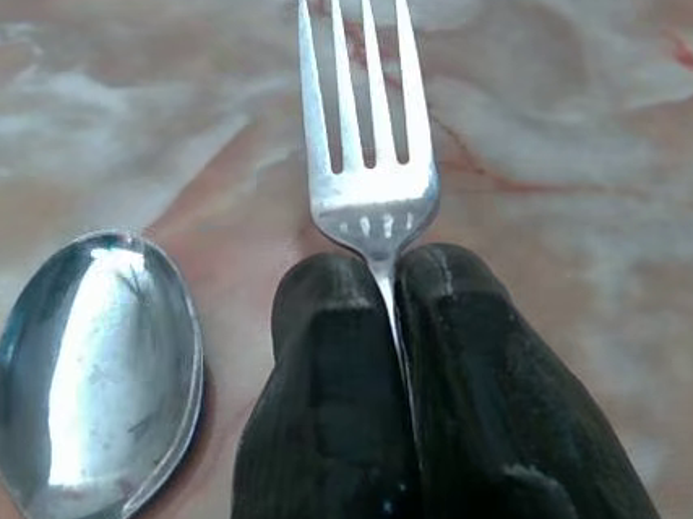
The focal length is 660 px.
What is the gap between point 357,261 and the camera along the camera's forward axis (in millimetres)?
103

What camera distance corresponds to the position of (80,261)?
0.422 feet

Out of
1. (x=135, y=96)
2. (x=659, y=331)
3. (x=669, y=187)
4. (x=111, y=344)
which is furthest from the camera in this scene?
(x=135, y=96)

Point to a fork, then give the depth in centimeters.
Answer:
(374, 197), 12.8 centimeters

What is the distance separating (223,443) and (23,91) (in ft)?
0.473

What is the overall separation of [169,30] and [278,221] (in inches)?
4.22

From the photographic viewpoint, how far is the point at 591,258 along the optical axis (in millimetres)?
165

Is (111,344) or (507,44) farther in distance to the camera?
(507,44)

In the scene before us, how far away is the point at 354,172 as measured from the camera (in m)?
0.134

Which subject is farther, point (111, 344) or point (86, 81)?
point (86, 81)

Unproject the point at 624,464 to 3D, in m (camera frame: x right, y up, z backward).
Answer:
(0.028, -0.021, -0.066)

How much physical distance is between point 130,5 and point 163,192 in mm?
109

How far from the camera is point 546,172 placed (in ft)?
0.611

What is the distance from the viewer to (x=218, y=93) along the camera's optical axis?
0.681 feet

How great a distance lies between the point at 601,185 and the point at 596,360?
0.192 ft

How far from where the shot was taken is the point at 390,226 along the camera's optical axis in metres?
0.124

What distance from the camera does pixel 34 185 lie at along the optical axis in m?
0.178

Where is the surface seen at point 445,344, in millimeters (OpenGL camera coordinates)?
(11, -10, -74)
